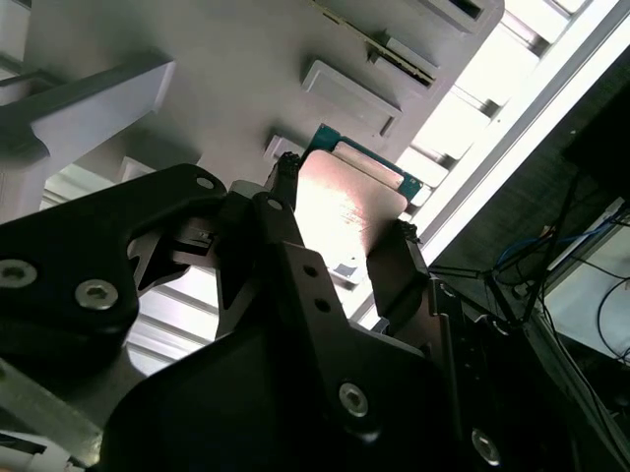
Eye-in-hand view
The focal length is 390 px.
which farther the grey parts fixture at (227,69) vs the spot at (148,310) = spot at (148,310)
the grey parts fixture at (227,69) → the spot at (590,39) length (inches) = 7.9
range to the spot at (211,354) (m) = 0.068
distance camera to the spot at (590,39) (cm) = 21.2
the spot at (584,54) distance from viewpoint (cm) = 21.6
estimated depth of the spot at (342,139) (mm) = 136
